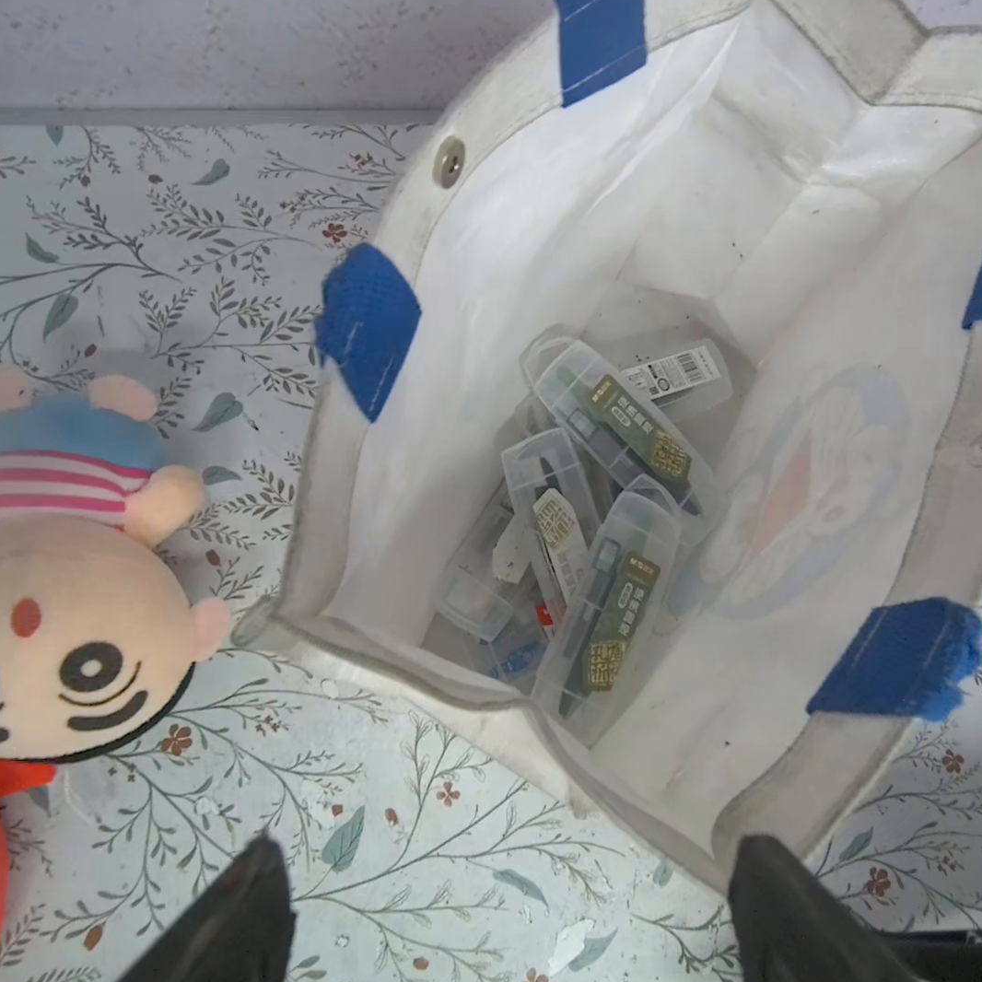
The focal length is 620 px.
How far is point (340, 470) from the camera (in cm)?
16.3
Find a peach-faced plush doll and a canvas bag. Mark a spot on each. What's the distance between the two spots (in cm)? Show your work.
Peach-faced plush doll: at (53, 638), depth ~ 25.7 cm
Canvas bag: at (760, 167), depth ~ 28.3 cm
Offset in the image plane ~ 36.3 cm
Depth offset = 28.3 - 25.7 = 2.6 cm
Total distance = sqrt(offset in the image plane**2 + depth offset**2) = sqrt(36.3**2 + 2.6**2) = 36.4 cm
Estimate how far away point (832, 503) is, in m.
0.24
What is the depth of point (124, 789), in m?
0.33
